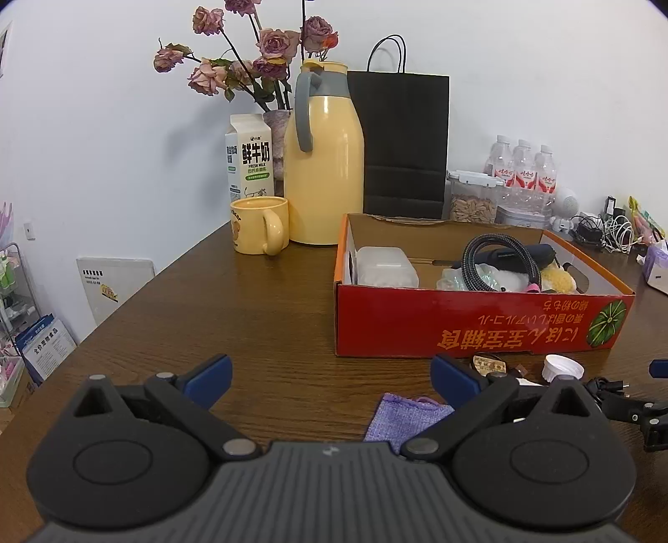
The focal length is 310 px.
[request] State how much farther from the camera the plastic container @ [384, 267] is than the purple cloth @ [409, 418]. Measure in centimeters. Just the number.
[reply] 14.2
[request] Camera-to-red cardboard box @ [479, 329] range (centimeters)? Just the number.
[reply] 24.0
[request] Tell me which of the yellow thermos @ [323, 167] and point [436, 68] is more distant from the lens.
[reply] point [436, 68]
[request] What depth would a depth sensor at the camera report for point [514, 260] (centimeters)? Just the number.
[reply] 31.3
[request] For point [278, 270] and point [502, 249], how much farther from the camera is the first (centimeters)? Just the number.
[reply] 9.9
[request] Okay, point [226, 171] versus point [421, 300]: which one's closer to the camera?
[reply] point [421, 300]
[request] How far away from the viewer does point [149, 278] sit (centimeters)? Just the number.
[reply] 90.7
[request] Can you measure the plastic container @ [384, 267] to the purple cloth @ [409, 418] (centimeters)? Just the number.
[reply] 17.8
